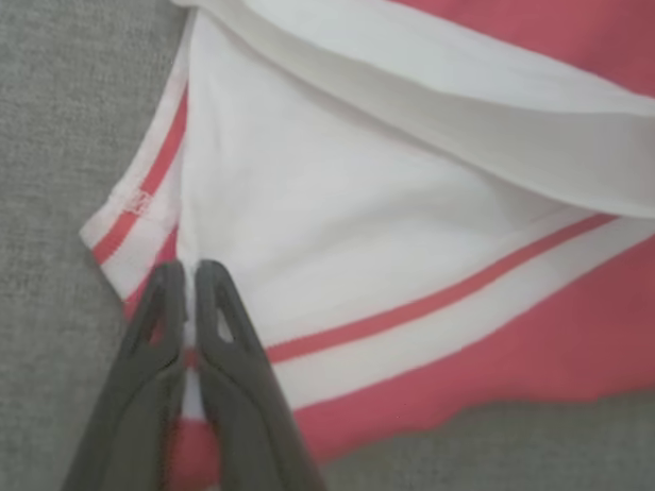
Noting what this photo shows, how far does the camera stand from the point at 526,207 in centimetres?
15.7

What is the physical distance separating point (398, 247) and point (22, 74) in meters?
0.10

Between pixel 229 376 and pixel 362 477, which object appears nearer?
pixel 229 376

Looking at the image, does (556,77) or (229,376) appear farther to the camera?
(556,77)

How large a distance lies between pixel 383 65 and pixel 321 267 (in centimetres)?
5.3

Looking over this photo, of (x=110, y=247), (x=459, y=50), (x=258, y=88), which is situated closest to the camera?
(x=110, y=247)

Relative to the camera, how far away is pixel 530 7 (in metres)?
0.18

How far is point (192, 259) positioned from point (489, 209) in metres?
0.08

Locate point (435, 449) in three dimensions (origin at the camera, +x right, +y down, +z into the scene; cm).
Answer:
(2.6, 5.1, 14.1)

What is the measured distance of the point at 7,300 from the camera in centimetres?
9.2

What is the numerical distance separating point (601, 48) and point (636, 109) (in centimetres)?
4.4

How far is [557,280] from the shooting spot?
0.16m

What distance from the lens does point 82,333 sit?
99mm

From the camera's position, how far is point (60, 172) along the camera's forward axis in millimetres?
99

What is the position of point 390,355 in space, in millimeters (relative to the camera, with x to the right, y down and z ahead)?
(15, 27, 136)

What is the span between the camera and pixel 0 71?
96 millimetres

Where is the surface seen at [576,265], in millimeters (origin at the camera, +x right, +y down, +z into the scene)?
(67, 5, 166)

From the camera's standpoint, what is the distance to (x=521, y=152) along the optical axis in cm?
15.1

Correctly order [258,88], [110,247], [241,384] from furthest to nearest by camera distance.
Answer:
[258,88], [110,247], [241,384]

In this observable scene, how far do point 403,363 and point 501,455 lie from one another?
0.04m

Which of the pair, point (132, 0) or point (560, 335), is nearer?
point (132, 0)

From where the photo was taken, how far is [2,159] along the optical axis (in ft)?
0.31

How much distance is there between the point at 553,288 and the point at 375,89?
7.4cm
